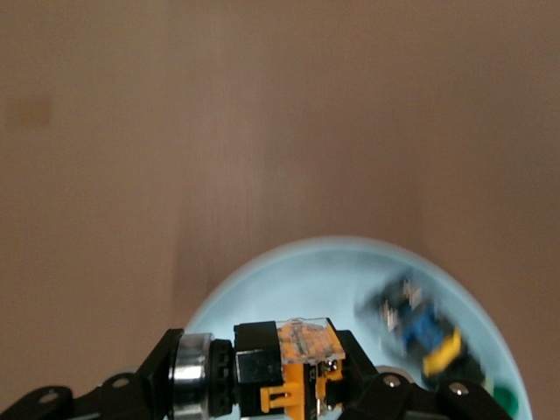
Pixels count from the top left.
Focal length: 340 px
please estimate depth for the blue plate at column 289, row 276
around 193mm

How far would I have to move to get from the blue plate at column 289, row 276 to the point at column 99, row 115 in a straight line?
around 165mm

What depth would a depth sensor at the camera report for the switch at column 293, row 362?
around 123mm

which one is more distant the point at column 380, row 91 or the point at column 112, row 389
the point at column 380, row 91

How far is the point at column 239, row 50 beyond the point at column 165, row 377 as seen from the camera?
around 113mm

Along the viewing direction, how far away is the point at column 99, row 115?
around 224mm

camera to the point at column 484, row 220 distance pls
around 208mm

